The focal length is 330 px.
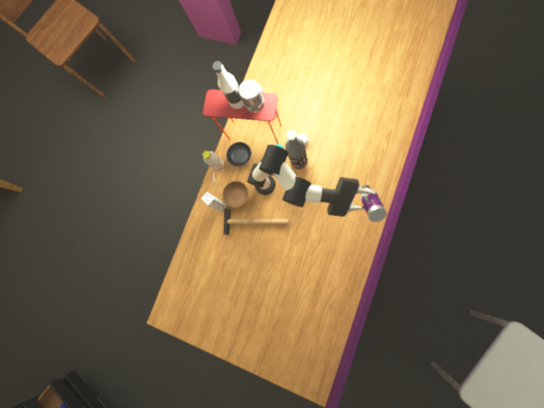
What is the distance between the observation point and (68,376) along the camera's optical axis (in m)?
2.11

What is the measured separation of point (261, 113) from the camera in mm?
1220

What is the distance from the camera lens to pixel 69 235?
2.50 m

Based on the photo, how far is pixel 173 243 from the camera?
7.691 feet

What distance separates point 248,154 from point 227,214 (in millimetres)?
289

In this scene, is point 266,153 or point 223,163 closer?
point 266,153

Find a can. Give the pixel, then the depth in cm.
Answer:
[252, 96], 111.6 cm

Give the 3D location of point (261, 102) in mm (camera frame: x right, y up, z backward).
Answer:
(-38, 364, -1178)

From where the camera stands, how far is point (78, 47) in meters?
2.25

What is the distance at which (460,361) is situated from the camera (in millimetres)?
1908

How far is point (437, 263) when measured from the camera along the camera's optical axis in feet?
6.64

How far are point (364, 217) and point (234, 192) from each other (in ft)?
1.87

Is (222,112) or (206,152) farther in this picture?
(206,152)

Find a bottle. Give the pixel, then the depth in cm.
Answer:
(373, 205), 98.5 cm

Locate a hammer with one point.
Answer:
[229, 221]

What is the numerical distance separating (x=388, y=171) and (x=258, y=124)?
2.000 feet

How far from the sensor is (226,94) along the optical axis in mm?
1140

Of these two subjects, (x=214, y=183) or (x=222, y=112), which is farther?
(x=214, y=183)

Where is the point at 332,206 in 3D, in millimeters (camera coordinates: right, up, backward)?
(189, -7, -1022)

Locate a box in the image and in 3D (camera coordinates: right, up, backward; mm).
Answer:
[213, 201], at (-233, 9, -1318)

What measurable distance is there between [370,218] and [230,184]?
26.67 inches
